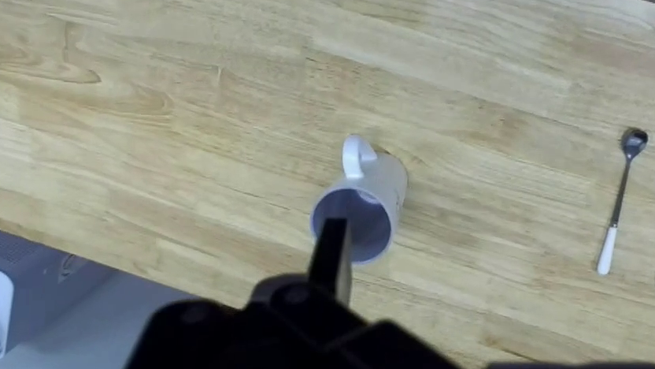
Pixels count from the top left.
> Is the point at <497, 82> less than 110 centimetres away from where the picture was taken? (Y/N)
Y
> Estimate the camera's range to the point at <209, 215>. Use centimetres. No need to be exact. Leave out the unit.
77
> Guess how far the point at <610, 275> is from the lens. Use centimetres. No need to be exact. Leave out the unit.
63
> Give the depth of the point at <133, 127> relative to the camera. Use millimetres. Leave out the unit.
751
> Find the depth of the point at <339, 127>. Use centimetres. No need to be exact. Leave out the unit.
67
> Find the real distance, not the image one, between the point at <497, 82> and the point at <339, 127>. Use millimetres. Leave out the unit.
185
